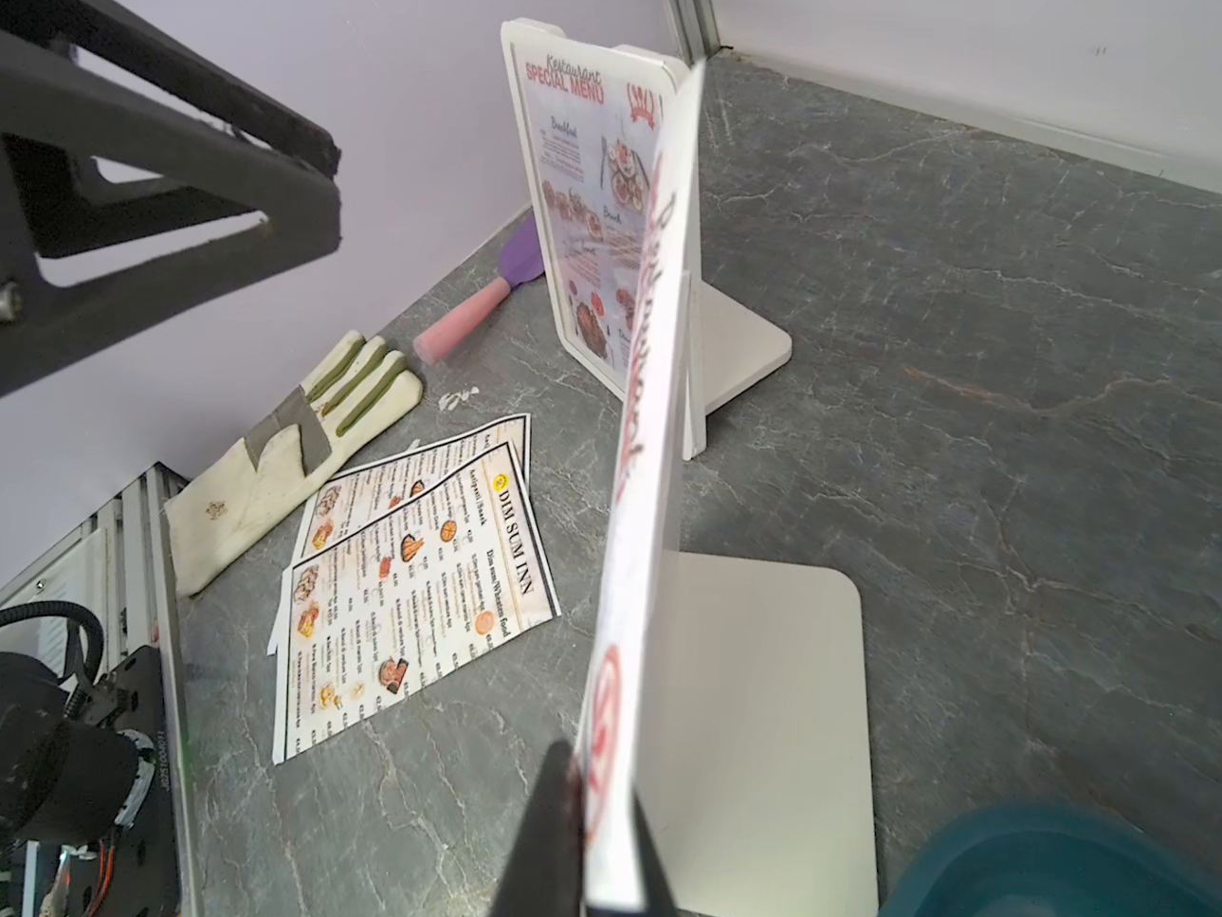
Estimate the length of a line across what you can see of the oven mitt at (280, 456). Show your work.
True span: about 26.1 cm
Edge pixels: (172, 549), (400, 353)
Span in the image = sqrt((400 - 172)^2 + (549 - 353)^2) = 301 px
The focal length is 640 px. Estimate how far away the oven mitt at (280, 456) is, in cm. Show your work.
Depth = focal length * true span / span in the image = 640 * 26.1 / 301 = 55.5 cm
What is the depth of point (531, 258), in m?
0.585
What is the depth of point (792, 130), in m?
0.550
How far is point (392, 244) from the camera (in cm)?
64.5
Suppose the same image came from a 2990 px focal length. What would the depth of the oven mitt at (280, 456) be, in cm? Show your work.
Depth = focal length * true span / span in the image = 2990 * 26.1 / 301 = 259.3 cm
